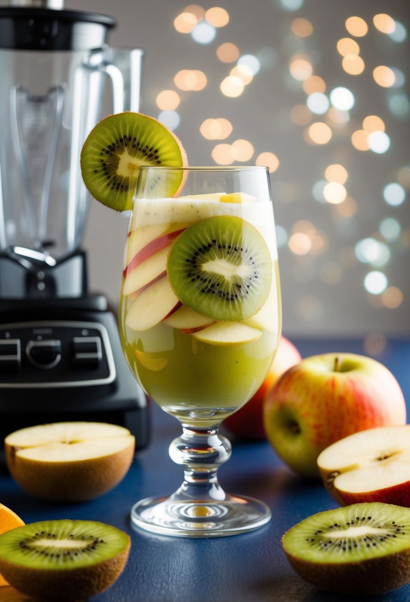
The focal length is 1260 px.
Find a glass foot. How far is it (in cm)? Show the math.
Pixel: (200, 516)
Edges: (131, 517), (270, 515)
Size in pixels = √((270 - 131)² + (517 - 515)²) = 139 px
Physical size ≈ 6.7 cm
Distance = focal length × physical size / size in pixels = 1260 × 6.7 / 139 = 60.7 cm
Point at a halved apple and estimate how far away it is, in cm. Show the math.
Pixel: (69, 459)
Edges: (6, 462), (133, 454)
Size in pixels = √((133 - 6)² + (462 - 454)²) = 127 px
Physical size ≈ 6.3 cm
Distance = focal length × physical size / size in pixels = 1260 × 6.3 / 127 = 62.5 cm
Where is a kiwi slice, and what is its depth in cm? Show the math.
Pixel: (220, 268)
Edges: (184, 230), (259, 308)
Size in pixels = √((259 - 184)² + (308 - 230)²) = 108 px
Physical size ≈ 5.0 cm
Distance = focal length × physical size / size in pixels = 1260 × 5.0 / 108 = 58.3 cm
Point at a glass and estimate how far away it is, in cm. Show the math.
Pixel: (201, 328)
Edges: (198, 536), (201, 169)
Size in pixels = √((201 - 198)² + (536 - 169)²) = 367 px
Physical size ≈ 17.3 cm
Distance = focal length × physical size / size in pixels = 1260 × 17.3 / 367 = 59.4 cm
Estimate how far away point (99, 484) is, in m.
0.625
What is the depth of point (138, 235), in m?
0.600
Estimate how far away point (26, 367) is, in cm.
68.4
